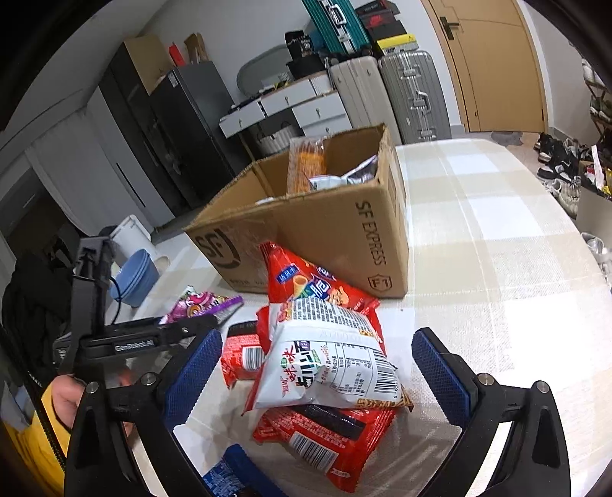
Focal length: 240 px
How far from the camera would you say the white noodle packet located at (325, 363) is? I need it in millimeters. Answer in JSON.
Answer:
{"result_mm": 105}
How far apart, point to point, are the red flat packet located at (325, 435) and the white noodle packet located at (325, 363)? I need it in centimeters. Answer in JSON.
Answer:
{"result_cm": 5.0}
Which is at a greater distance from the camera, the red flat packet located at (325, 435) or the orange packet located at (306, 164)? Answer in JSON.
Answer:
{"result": "orange packet"}
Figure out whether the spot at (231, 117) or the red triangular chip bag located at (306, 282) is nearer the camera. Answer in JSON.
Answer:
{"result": "red triangular chip bag located at (306, 282)"}
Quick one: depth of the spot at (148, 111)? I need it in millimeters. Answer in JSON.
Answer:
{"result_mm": 1532}
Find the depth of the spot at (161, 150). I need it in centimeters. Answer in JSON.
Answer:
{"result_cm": 187.9}
